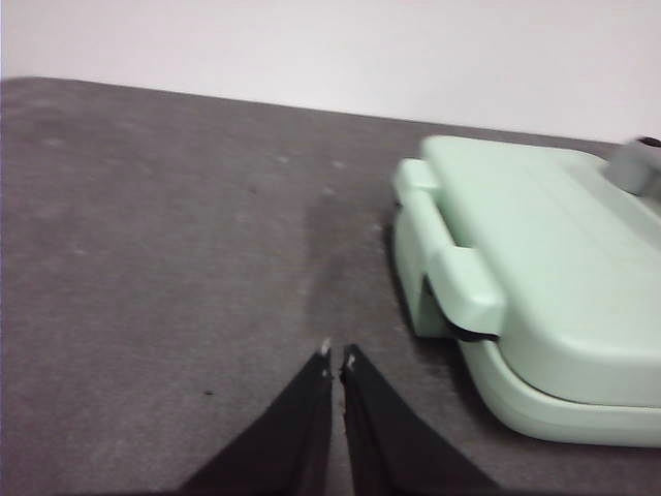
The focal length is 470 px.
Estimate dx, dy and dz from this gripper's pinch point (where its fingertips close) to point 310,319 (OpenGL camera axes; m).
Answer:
(-0.020, -0.019, -0.195)

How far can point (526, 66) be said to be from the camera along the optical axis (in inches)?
27.25

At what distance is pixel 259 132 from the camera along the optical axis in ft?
1.95

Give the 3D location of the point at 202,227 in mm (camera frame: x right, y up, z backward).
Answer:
(-114, 17, -394)

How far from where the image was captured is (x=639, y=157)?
328 millimetres

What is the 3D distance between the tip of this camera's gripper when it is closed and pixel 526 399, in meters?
0.14

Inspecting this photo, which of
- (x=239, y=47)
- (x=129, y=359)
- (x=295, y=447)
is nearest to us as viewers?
(x=295, y=447)

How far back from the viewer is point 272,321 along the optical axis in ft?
1.02

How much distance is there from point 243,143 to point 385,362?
0.36 m

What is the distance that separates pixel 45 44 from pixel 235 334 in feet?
1.85

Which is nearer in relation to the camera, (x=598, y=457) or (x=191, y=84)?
(x=598, y=457)

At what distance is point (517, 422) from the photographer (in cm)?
23.1

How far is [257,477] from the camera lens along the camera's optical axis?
2.72 inches

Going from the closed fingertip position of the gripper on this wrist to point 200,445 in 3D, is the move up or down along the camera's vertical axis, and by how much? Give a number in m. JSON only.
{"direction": "down", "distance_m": 0.067}

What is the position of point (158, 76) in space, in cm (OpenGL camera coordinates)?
(-25.1, 24.0, -65.9)

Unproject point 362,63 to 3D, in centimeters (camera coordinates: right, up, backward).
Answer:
(3.4, 26.4, -67.2)

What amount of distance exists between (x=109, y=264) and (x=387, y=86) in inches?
19.50

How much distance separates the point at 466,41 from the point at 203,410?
0.62 m

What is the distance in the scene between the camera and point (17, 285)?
1.006ft

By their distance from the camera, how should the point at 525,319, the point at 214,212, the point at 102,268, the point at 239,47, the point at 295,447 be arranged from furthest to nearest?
the point at 239,47, the point at 214,212, the point at 102,268, the point at 525,319, the point at 295,447

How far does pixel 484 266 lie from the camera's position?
253 millimetres

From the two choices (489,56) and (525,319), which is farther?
(489,56)

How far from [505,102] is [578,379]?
23.83 inches

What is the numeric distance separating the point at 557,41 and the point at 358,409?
737 mm

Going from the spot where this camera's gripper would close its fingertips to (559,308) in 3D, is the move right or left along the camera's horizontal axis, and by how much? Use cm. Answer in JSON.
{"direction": "right", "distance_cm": 10.2}

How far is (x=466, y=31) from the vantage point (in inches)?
25.92
